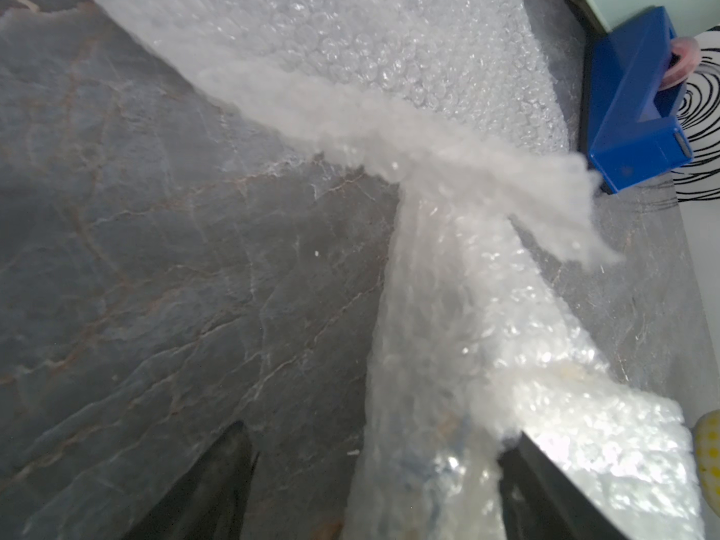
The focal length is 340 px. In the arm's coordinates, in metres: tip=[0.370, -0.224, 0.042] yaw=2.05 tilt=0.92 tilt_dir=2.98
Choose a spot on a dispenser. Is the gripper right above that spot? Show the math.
Dispenser: pixel (631, 101)
Spot straight below the gripper: (370, 429)
Offset right in the image ≈ 0.260 m
Offset up in the image ≈ 0.190 m
Image right, in the arm's axes = (cos(yaw), sin(yaw)) = (cos(2.05), sin(2.05)) = (-0.461, 0.887)
Image up, in the arm's axes = (-sin(yaw), cos(yaw)) = (-0.887, -0.461)
Move = offset right × image right + offset up × image up = 0.260 × (-0.461, 0.887) + 0.190 × (-0.887, -0.461) = (-0.288, 0.143) m
Target = tip + move = (0.370, -0.224) + (-0.288, 0.143) = (0.082, -0.081) m
Length of the move = √((-0.288)² + 0.143²) = 0.322 m
Lined up (within 0.02 m)? 0.322 ≥ 0.02, so no
